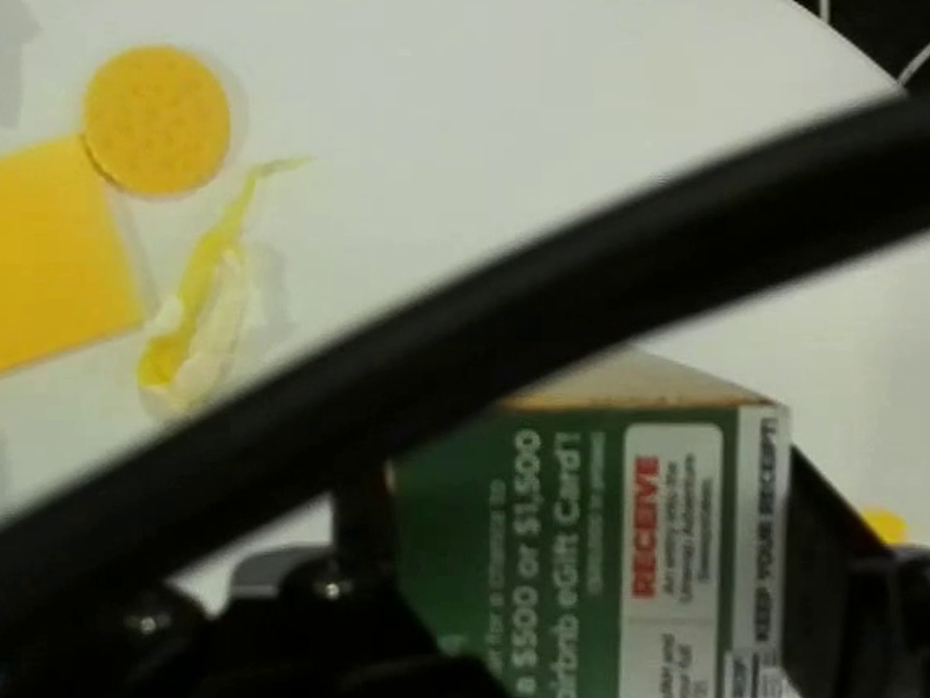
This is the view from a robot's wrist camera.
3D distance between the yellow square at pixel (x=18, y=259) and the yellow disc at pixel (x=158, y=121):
6.3 centimeters
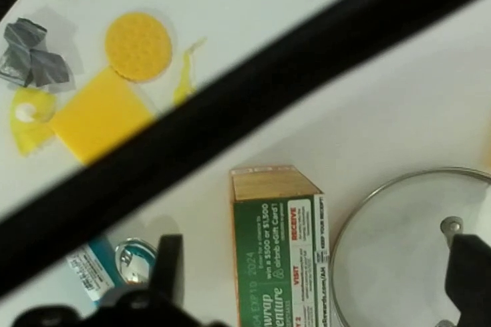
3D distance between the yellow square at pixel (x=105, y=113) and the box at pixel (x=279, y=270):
18.5 centimeters
